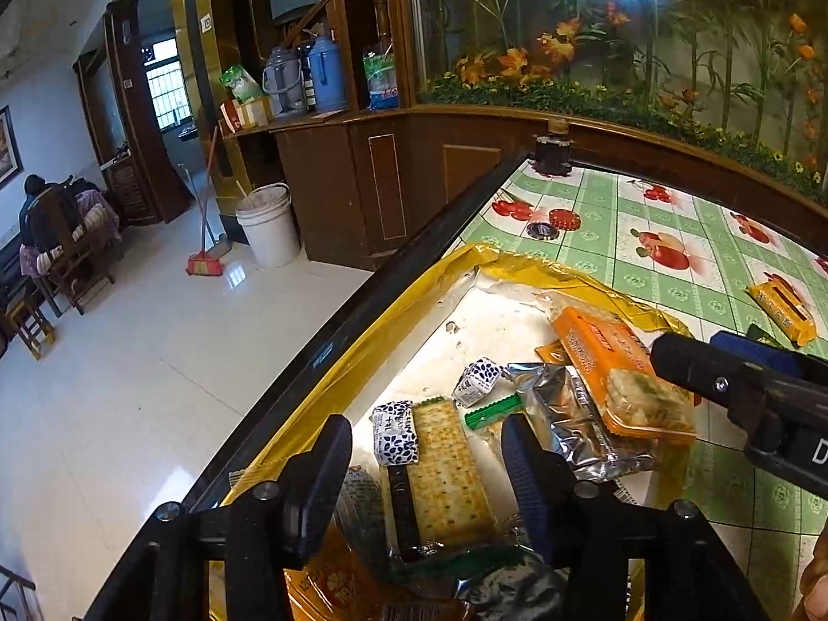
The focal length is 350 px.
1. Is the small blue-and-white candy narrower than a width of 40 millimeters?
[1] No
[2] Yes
[2] Yes
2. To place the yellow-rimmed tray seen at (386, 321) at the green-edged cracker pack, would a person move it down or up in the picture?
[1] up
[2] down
[2] down
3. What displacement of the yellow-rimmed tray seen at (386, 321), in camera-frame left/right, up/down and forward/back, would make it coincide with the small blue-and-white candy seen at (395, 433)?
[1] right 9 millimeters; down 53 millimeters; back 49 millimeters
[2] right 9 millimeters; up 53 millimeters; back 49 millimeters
[1] right 9 millimeters; down 53 millimeters; back 49 millimeters
